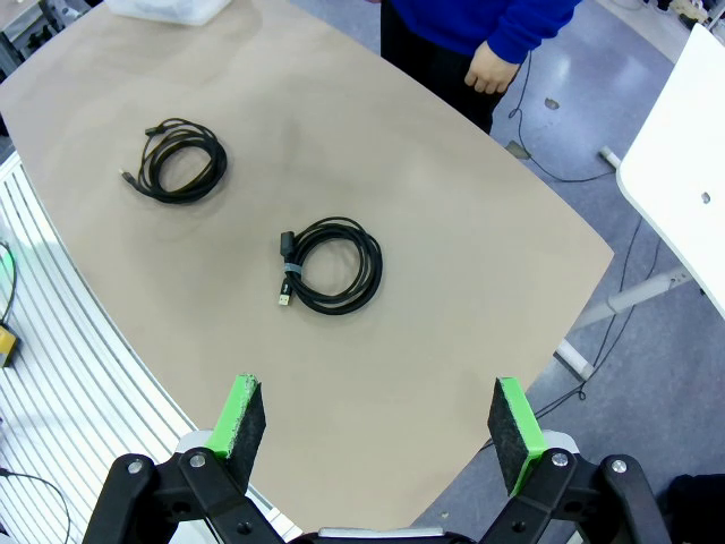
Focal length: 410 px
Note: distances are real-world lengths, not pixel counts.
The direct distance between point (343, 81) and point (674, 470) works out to 199cm.
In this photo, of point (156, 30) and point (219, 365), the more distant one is point (156, 30).
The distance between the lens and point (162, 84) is 61cm.
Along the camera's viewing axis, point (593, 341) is 147cm out.
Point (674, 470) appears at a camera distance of 132cm.
